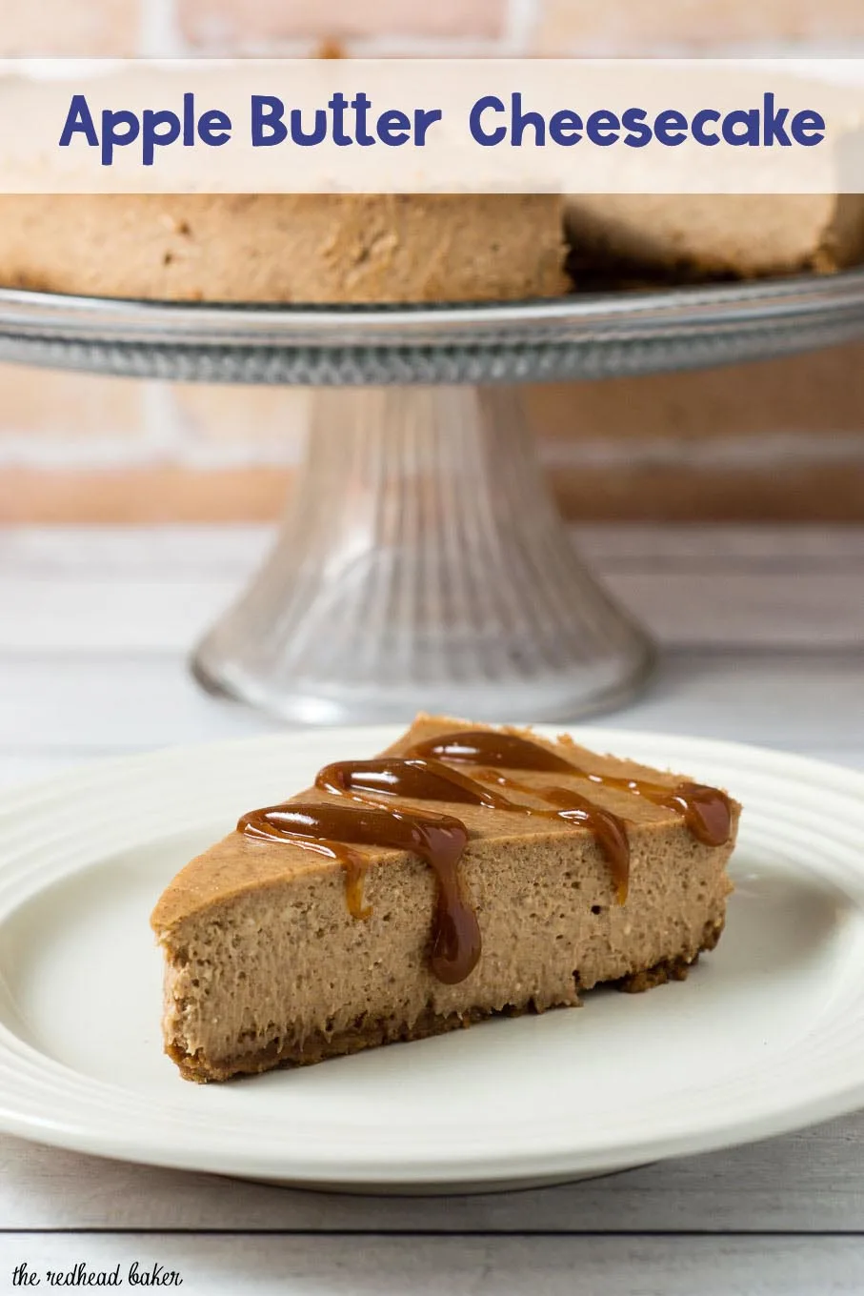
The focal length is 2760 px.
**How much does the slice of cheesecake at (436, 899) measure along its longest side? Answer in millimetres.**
115 millimeters

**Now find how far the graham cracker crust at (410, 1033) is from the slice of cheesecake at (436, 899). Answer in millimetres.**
27 millimeters

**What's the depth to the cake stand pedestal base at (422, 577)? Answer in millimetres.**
775 millimeters

